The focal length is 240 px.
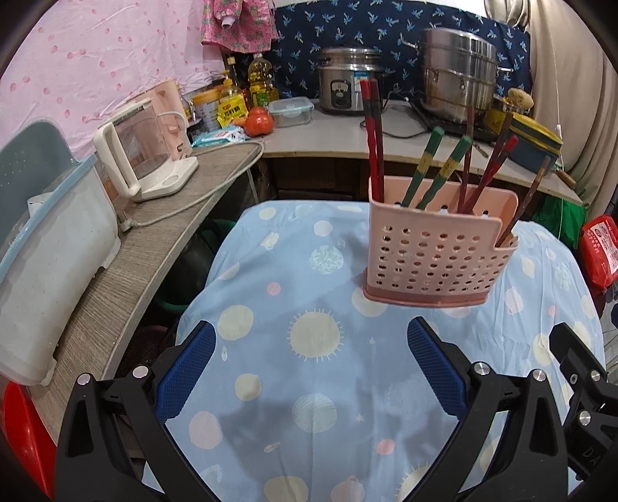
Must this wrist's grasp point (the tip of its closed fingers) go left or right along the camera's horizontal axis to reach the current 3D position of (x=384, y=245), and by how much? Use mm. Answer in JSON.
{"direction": "right", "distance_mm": 77}

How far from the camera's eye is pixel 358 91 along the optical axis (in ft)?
2.151

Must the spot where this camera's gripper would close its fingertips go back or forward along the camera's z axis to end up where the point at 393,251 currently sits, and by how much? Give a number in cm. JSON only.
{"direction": "forward", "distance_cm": 10.5}

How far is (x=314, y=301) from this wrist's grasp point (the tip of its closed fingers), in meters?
0.179

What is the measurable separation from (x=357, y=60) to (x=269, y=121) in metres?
0.371

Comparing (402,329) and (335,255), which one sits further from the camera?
(335,255)

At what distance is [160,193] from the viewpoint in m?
0.424

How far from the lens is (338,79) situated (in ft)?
2.088

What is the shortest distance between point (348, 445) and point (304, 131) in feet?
2.447

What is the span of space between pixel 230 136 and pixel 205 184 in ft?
0.879

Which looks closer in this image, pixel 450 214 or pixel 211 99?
pixel 450 214

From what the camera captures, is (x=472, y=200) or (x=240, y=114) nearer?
(x=472, y=200)

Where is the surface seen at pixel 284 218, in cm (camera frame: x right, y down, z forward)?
(-4.4, -5.7, 41.5)

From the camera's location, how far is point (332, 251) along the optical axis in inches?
14.17

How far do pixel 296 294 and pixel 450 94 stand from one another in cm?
71.8

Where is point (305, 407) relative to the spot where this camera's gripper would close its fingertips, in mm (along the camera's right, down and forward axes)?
(-4, 133, 84)

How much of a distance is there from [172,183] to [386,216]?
1.396 feet

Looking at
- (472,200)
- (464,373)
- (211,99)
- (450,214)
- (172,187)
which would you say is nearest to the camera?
(464,373)

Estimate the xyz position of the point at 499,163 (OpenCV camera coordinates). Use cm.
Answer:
(20.6, -9.4, 18.3)

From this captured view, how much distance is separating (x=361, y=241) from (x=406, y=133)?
47.1 centimetres

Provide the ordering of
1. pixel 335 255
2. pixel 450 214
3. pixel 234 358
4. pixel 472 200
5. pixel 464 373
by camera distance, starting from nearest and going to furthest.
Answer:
pixel 464 373
pixel 450 214
pixel 472 200
pixel 234 358
pixel 335 255

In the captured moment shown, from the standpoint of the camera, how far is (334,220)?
0.380 m

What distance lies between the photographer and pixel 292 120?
681 mm

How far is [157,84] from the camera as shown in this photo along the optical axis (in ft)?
1.267

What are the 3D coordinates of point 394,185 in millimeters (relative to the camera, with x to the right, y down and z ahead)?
(94, -72, 245)

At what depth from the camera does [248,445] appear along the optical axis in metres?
0.185

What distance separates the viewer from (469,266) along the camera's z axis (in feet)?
0.726
